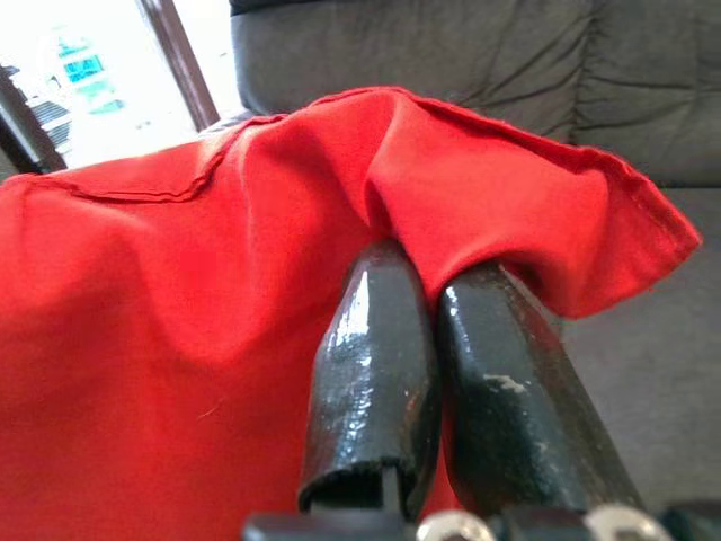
Measured from the camera, the closer of the spot at (651, 458) and the spot at (548, 210) is the spot at (548, 210).
From the lens, the spot at (300, 268) is about 0.105 meters away.
The distance from the spot at (300, 268) to the spot at (651, 458) is 0.386 meters.
Looking at the spot at (477, 236) and the spot at (142, 158), the one further back is the spot at (142, 158).
The spot at (518, 209) is at a depth of 0.077 meters.
The camera is separated from the spot at (143, 387) by 0.110 meters.
Taking depth into account, the spot at (548, 210) and the spot at (477, 236) are 0.017 meters apart.
Between the spot at (518, 209) and the spot at (143, 387), the distance is 0.094 meters.
